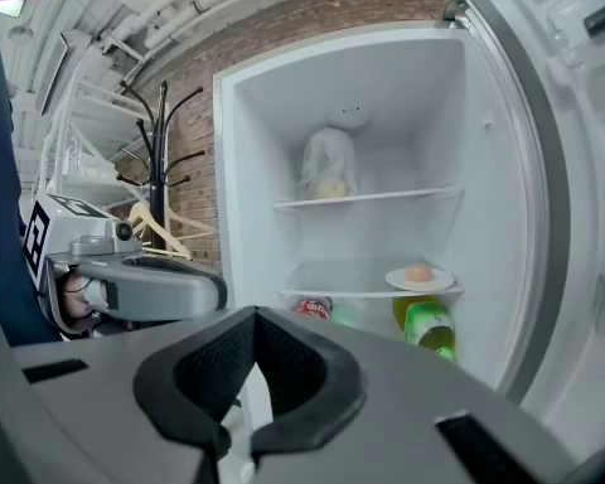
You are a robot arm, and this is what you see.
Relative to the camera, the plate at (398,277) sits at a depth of 17.5 inches.
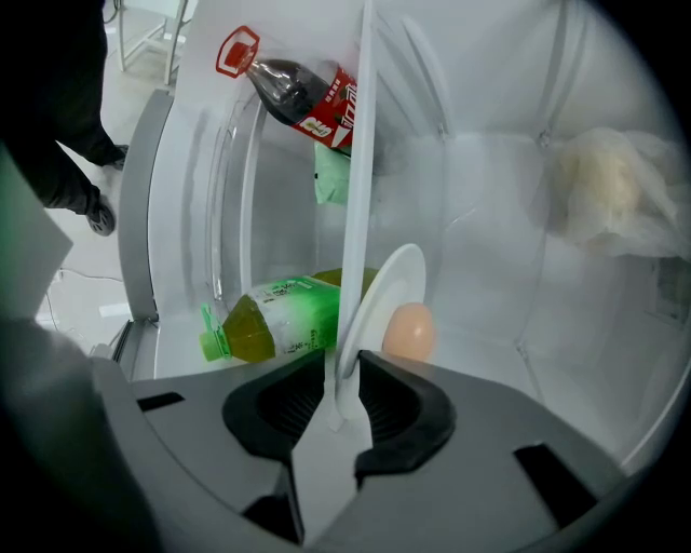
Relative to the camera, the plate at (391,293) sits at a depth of 5.1 inches.
